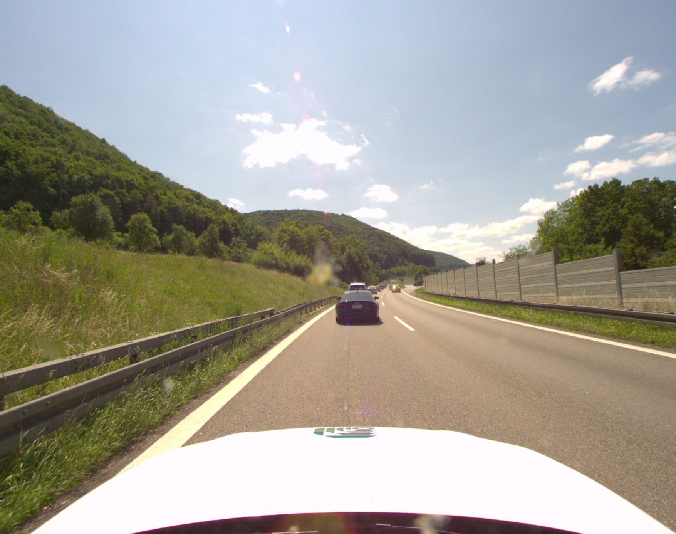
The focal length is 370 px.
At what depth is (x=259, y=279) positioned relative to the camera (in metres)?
34.2

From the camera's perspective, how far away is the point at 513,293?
22.3 m

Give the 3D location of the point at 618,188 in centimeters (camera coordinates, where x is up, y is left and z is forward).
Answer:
(1064, -3880, 5220)

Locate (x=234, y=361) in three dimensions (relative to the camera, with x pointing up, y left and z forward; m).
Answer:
(-1.83, 2.03, 7.27)

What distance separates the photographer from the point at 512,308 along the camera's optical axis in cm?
1688

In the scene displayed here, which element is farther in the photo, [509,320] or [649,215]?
[649,215]

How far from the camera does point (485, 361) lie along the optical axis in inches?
291

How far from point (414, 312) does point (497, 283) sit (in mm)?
6938

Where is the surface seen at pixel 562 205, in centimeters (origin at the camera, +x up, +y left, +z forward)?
(1163, -4368, 7309)

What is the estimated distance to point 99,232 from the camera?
80.1m

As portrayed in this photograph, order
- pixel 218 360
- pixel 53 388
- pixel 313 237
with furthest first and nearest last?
1. pixel 313 237
2. pixel 218 360
3. pixel 53 388

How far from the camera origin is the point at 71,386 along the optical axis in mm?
4157

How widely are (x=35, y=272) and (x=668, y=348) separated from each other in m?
15.1

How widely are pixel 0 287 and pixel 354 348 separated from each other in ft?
25.2

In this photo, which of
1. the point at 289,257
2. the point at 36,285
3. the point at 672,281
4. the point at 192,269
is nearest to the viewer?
the point at 36,285

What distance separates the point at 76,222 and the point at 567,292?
90160 mm

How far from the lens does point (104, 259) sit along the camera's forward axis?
47.8 ft

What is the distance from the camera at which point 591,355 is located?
778cm

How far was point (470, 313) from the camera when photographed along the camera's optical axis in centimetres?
1983

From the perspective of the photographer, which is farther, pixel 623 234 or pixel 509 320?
pixel 623 234

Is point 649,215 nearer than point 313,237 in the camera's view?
Yes

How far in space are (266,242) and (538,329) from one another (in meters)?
61.0

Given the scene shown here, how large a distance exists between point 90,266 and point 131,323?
7.01 meters
